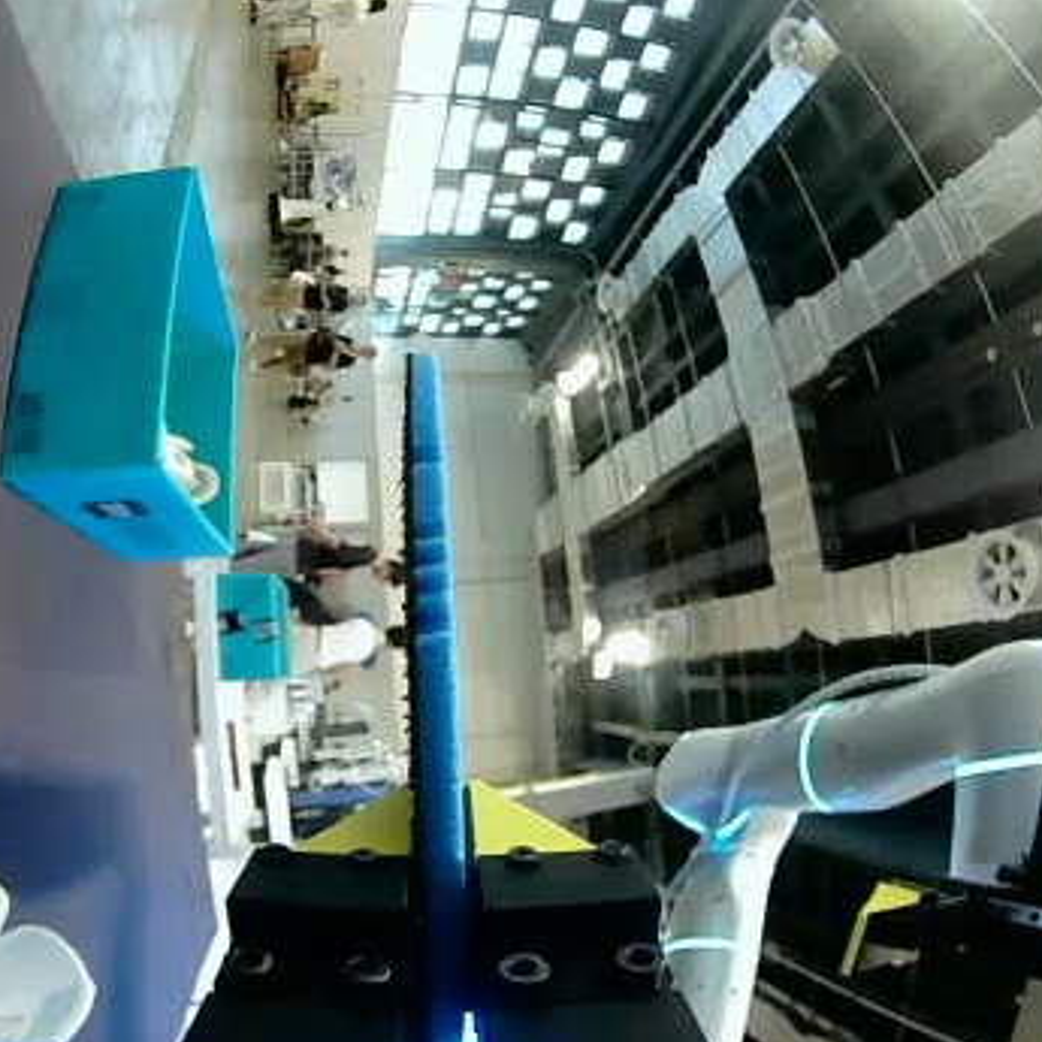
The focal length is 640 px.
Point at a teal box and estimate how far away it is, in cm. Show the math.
Position in the image: (258, 623)
Edge pixels: (255, 575), (255, 678)
Size in pixels = 678 − 575 = 103 px
Real size ≈ 27.0 cm
Depth = focal length × real size / size in pixels = 640 × 27.0 / 103 = 167.8 cm
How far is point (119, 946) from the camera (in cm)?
50.0
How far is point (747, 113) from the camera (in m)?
4.440
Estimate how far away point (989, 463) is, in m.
3.132
